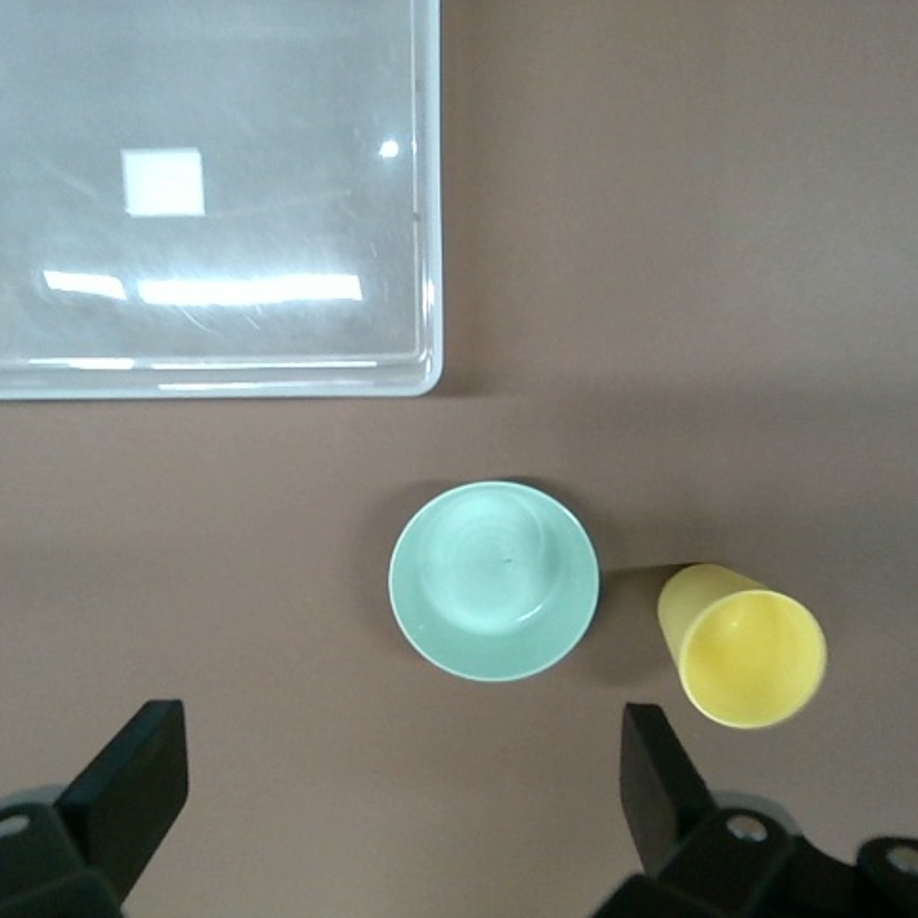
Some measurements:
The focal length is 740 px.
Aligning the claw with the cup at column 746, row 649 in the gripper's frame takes 0.185 metres right and 0.069 metres down.
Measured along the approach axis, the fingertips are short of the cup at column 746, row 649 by 0.266 metres.
